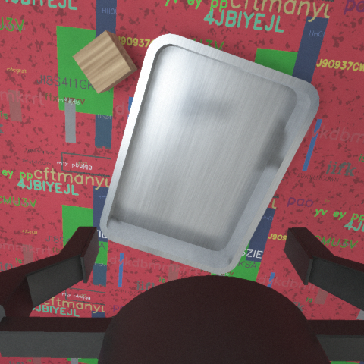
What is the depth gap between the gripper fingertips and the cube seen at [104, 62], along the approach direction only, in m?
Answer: 0.161 m
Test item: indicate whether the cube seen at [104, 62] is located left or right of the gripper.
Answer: left
